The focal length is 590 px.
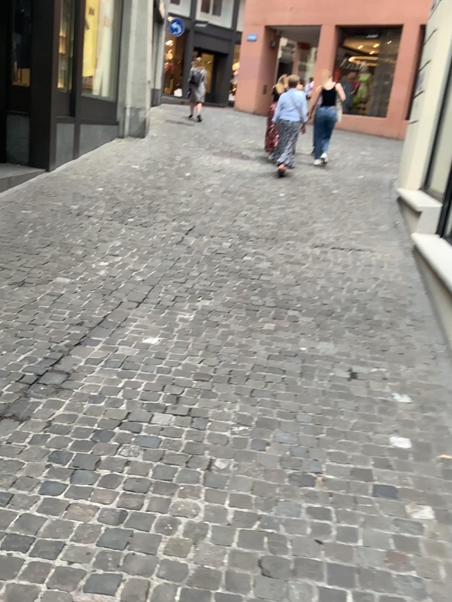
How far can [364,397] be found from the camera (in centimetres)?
310

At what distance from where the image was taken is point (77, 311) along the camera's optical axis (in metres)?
3.90

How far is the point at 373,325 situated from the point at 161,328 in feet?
4.94

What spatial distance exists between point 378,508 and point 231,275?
2908 millimetres

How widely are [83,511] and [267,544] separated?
25.2 inches

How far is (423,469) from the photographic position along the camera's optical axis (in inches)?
97.5

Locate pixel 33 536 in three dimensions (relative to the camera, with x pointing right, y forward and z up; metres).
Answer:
(-0.62, 1.90, -0.76)

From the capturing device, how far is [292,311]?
4259mm

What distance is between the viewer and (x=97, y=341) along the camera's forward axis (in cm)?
349

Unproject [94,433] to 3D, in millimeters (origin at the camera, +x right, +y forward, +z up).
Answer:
(-564, 2543, -570)

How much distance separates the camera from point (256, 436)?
8.67ft

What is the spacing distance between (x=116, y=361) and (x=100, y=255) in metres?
1.87

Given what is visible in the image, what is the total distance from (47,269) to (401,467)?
3.06 meters

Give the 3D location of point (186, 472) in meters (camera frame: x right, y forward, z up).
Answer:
(-0.16, 2.33, -0.68)

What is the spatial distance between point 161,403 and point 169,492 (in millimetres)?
704

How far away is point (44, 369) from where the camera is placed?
3.08m

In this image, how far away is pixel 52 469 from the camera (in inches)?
89.2

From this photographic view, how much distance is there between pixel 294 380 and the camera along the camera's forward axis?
10.6 ft
